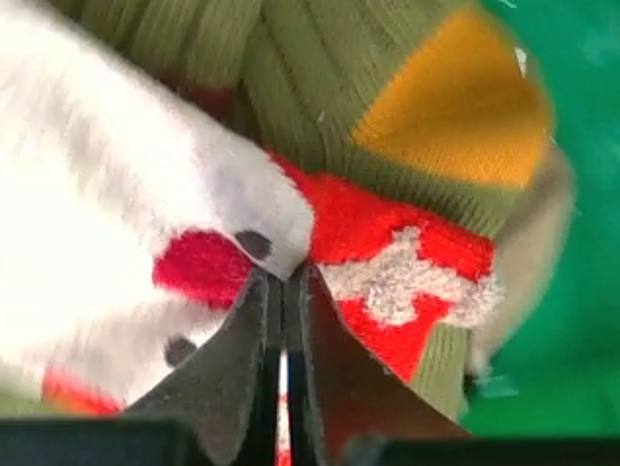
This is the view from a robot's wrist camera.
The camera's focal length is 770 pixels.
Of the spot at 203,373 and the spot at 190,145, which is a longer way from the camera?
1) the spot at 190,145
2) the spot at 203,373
1
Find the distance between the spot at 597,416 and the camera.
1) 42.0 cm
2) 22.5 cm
2
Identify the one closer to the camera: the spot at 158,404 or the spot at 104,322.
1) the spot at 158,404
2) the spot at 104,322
1
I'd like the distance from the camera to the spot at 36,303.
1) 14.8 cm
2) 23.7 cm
1
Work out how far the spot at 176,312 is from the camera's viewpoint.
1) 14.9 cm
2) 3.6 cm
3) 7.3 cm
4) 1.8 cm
1
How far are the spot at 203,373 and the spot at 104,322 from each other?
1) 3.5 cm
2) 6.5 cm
2
